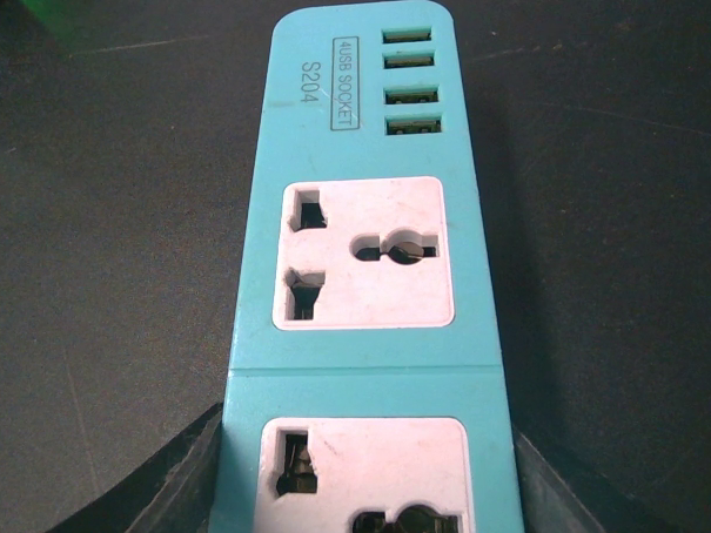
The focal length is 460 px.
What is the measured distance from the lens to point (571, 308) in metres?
0.11

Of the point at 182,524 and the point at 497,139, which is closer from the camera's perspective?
the point at 182,524

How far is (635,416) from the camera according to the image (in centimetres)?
9.7

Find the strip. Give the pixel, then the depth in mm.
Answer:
(368,362), 81 mm

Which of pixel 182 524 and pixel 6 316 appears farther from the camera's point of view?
pixel 6 316

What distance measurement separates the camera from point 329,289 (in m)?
0.09

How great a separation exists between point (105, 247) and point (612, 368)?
5.57 inches

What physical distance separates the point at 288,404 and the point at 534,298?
2.61 inches

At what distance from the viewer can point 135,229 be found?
0.459 feet

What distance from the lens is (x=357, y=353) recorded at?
3.23 inches

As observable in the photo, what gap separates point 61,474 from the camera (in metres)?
0.11

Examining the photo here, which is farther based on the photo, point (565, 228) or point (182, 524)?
point (565, 228)

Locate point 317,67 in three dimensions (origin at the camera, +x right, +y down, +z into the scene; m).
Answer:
(-0.009, -0.050, 0.115)

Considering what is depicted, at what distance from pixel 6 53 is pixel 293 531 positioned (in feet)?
0.75

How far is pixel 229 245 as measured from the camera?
0.433ft

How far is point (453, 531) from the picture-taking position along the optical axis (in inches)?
2.84

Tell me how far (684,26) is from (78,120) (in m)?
0.21

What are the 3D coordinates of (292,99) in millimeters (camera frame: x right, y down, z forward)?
(-15, -41, 112)
